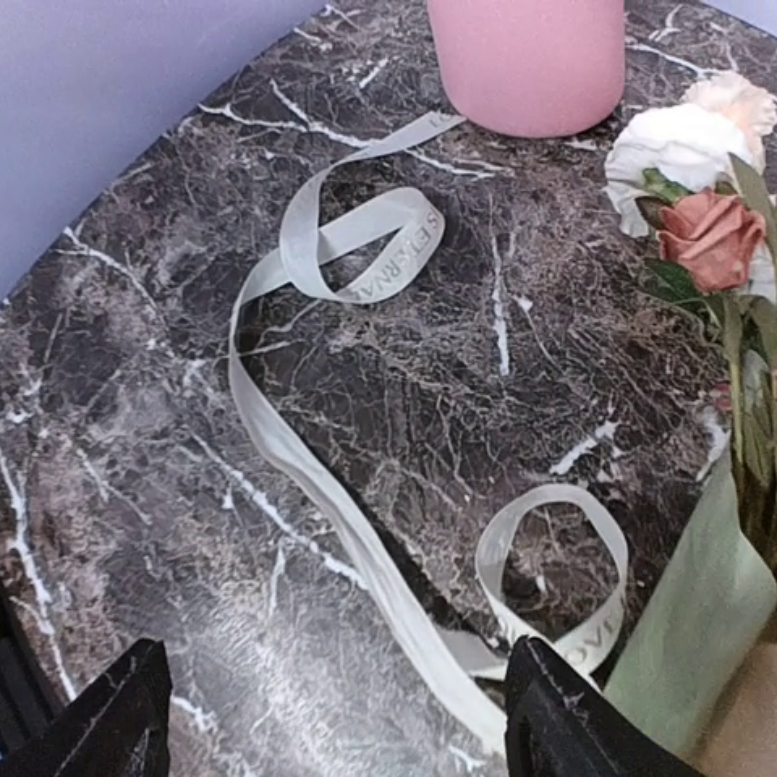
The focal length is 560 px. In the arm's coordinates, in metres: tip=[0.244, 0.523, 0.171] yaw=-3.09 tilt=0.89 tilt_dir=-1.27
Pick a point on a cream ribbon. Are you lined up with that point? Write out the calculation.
Cream ribbon: pixel (445, 656)
Going straight down, the gripper lands at: (436, 638)
Error right in the image: about 0.004 m
Error up in the image: about -0.007 m
Image right, in the arm's axes = (cos(yaw), sin(yaw)) = (cos(-3.09), sin(-3.09)) = (-0.999, -0.052)
Image up, in the arm's axes = (-sin(yaw), cos(yaw)) = (0.052, -0.999)
Move = error right * image right + error up * image up = 0.004 * (-0.999, -0.052) + (-0.007) * (0.052, -0.999) = (-0.004, 0.007) m
New position = tip + move = (0.244, 0.523) + (-0.004, 0.007) = (0.240, 0.530) m
Distance to move = sqrt((-0.004)^2 + 0.007^2) = 0.008 m
Lined up (within 0.02 m)? 0.008 < 0.02, so yes
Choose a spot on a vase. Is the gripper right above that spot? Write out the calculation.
Vase: pixel (533, 68)
Going straight down, the gripper lands at: (436, 638)
Error right in the image: about 0.084 m
Error up in the image: about 0.272 m
Image right, in the arm's axes = (cos(yaw), sin(yaw)) = (cos(-3.09), sin(-3.09)) = (-0.999, -0.052)
Image up, in the arm's axes = (-sin(yaw), cos(yaw)) = (0.052, -0.999)
Move = error right * image right + error up * image up = 0.084 * (-0.999, -0.052) + 0.272 * (0.052, -0.999) = (-0.070, -0.276) m
New position = tip + move = (0.244, 0.523) + (-0.070, -0.276) = (0.174, 0.247) m
Distance to move = sqrt((-0.070)^2 + (-0.276)^2) = 0.285 m
Lined up (within 0.02 m)? 0.285 >= 0.02, so no
